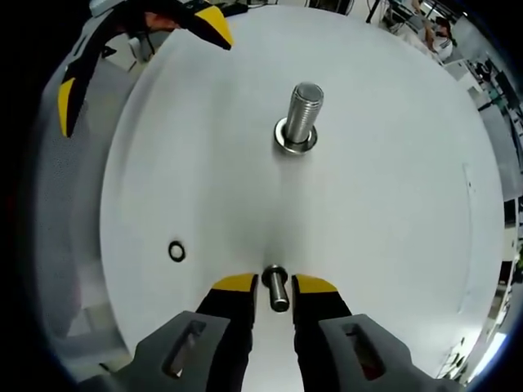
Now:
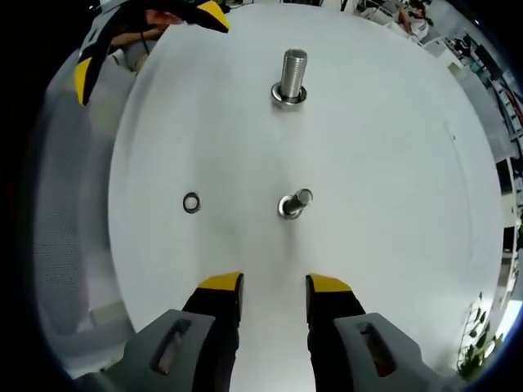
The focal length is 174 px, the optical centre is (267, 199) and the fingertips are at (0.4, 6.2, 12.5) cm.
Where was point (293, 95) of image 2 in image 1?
[300, 141]
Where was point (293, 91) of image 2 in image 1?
[300, 137]
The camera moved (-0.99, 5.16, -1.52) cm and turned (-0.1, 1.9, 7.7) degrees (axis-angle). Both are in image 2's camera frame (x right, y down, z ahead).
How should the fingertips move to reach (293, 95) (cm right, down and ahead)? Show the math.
In image 1: (300, 141)
Lens distortion: too large to triangulate
Estimated depth ~ 14.4 cm
Right of the camera ~ 2.5 cm
Down from the camera ~ -10.0 cm
From the fingertips = (right, down, depth) - fingertips = (2.5, -10.0, 14.4) - (0.4, 6.2, 12.5) = (2.1, -16.2, 1.9) cm
Between the fingers? no
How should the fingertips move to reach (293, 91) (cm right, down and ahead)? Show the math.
In image 1: (300, 137)
Lens distortion: too large to triangulate
Estimated depth ~ 13.9 cm
Right of the camera ~ 2.4 cm
Down from the camera ~ -10.2 cm
From the fingertips = (right, down, depth) - fingertips = (2.4, -10.2, 13.9) - (0.4, 6.2, 12.5) = (2.0, -16.4, 1.4) cm
Between the fingers? no
